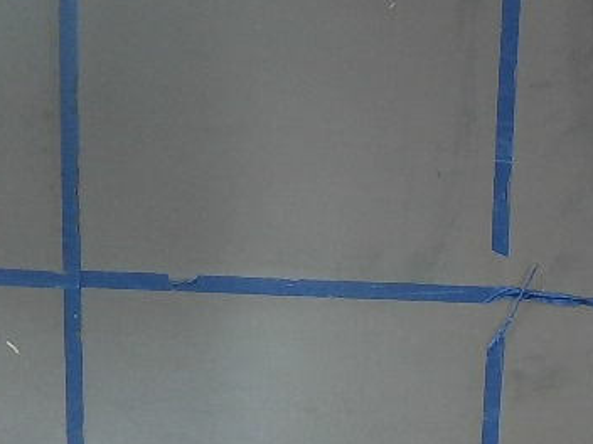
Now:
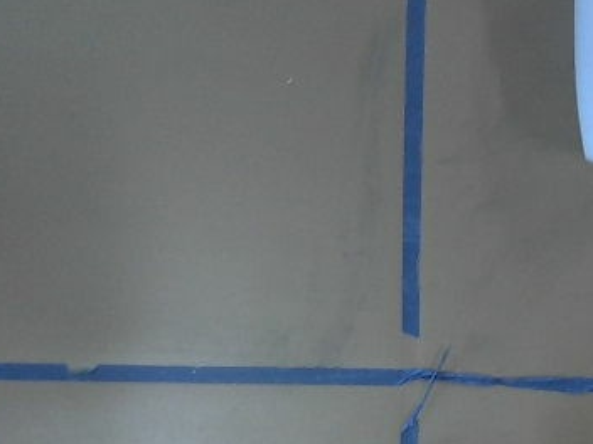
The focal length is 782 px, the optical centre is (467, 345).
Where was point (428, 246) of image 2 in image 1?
[520, 167]
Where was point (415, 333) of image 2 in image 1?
[504, 252]
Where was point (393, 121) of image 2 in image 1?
[490, 46]
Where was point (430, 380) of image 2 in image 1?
[517, 299]
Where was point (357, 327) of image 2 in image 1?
[449, 244]
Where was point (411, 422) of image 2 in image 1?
[498, 340]
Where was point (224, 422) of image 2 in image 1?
[317, 335]
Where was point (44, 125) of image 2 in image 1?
[158, 41]
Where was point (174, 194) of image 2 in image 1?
[279, 111]
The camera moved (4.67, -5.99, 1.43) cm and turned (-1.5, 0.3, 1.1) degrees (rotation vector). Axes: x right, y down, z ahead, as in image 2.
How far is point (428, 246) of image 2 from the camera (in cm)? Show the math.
In image 1: (520, 167)
Lens distortion: small
Without the rotation = (520, 167) rotated by (1.5, -0.3, -1.1) degrees = (513, 144)
Parallax in y = 144 - 246 = -102 px
Pixels from centre = 144 - 345 = -201 px
Depth = (focal length * move down - pixels from centre * move ahead) / parallax = (782 * (-5.99) - (-201) * 1.43) / (-102) = (-4684.18 - (-287.43)) / (-102) = -4396.75 / (-102) = 43.1 cm
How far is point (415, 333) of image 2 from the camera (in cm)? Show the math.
In image 1: (504, 252)
Lens distortion: small
Without the rotation = (504, 252) rotated by (1.5, -0.3, -1.1) degrees = (498, 231)
Parallax in y = 231 - 333 = -102 px
Pixels from centre = 231 - 345 = -114 px
Depth = (focal length * move down - pixels from centre * move ahead) / parallax = (782 * (-5.99) - (-114) * 1.43) / (-102) = (-4684.18 - (-163.02)) / (-102) = -4521.16 / (-102) = 44.3 cm
